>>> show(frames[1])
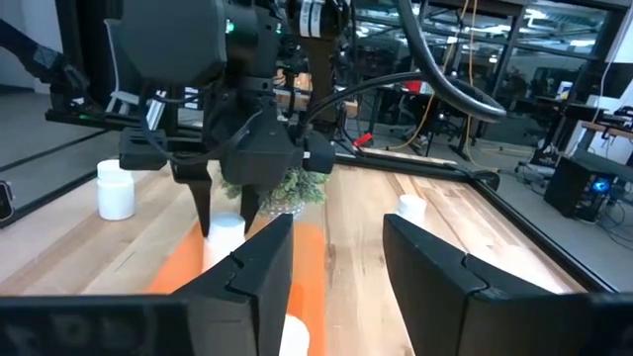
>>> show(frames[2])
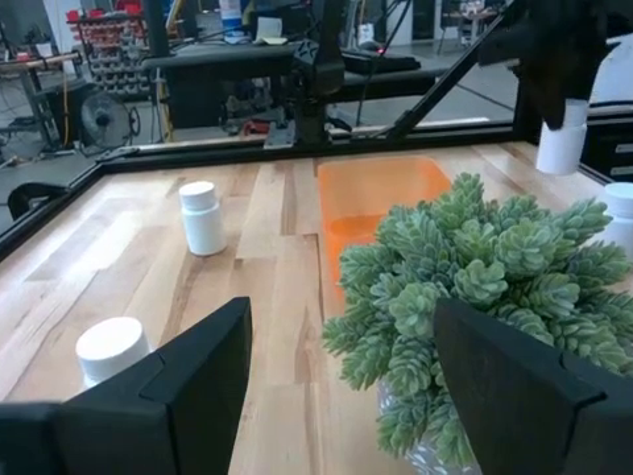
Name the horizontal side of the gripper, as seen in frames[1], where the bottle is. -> left
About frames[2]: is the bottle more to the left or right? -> left
